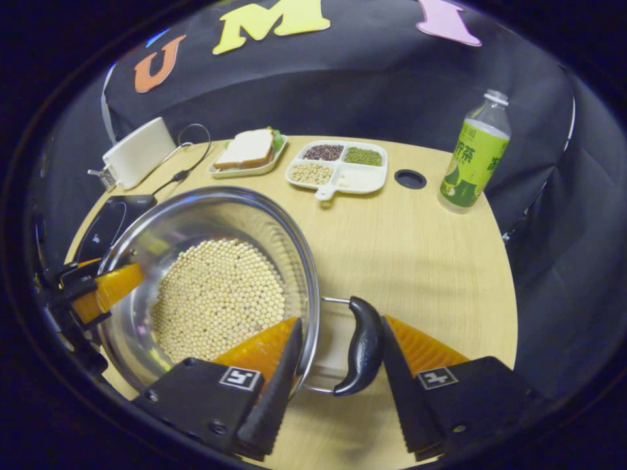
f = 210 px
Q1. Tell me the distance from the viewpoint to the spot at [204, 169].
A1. 42.2cm

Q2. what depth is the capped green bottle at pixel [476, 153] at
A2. 17.8cm

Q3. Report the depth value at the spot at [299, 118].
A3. 52.0cm

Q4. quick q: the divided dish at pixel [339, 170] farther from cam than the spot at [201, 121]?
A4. no

